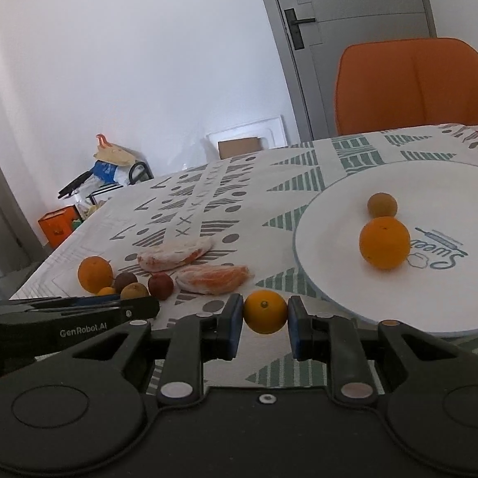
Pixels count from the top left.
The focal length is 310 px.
[request] Determine the physical width of the small orange fruit located at <383, 237>. Tell me briefly.
[reply] roughly 1.5 inches
[request] What's the 3D distance the round orange fruit located at <95, 271> to the small orange fruit located at <383, 237>? Answer in a sentence.
[reply] It's about 10.7 inches.
[request] Which is farther from the spot the photo was taken from, the small orange fruit located at <383, 237> or the round orange fruit located at <95, 271>? Tell me briefly.
[reply] The round orange fruit, by depth.
